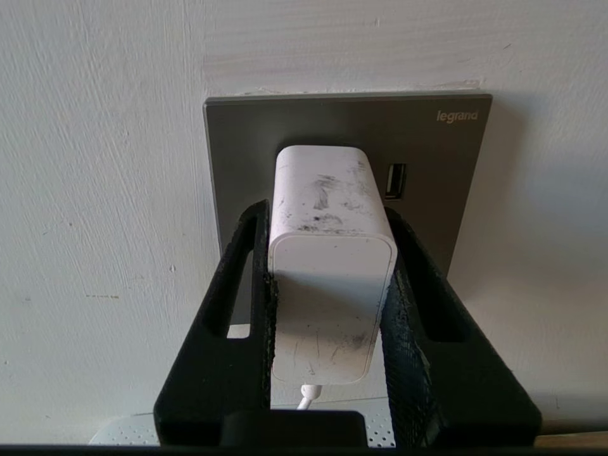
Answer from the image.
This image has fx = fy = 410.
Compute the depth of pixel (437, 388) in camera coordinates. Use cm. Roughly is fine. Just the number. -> 7
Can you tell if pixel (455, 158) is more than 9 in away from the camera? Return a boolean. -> False
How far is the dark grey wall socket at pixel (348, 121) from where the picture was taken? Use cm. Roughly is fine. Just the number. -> 13
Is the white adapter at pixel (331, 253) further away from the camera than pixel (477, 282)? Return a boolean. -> False
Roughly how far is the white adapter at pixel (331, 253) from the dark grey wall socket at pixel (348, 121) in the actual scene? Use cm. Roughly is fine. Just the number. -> 5
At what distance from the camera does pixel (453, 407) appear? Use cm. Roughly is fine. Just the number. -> 7
